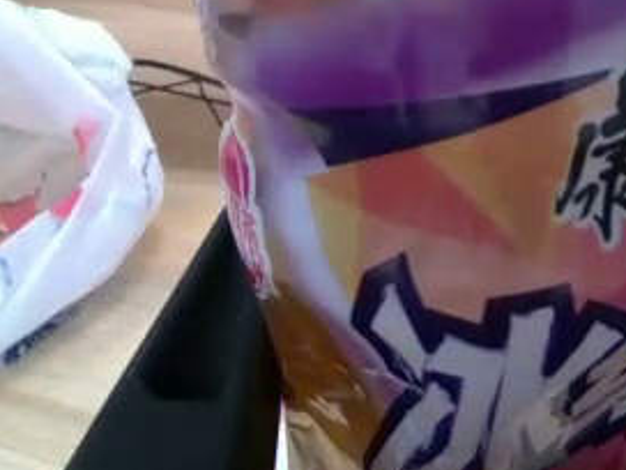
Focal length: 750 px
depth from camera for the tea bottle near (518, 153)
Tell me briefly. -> Maybe 61 millimetres.
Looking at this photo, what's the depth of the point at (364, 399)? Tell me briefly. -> Somewhere near 80 millimetres.
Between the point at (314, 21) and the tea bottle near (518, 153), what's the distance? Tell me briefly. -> Straight line: 20 millimetres.
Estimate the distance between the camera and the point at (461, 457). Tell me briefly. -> 79 millimetres from the camera.
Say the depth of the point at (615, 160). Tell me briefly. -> About 61 millimetres from the camera.
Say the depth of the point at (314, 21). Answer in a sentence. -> I'd estimate 61 millimetres.
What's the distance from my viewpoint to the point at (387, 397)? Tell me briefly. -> 78 millimetres.
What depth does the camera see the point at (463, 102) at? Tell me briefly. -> Maybe 60 millimetres.
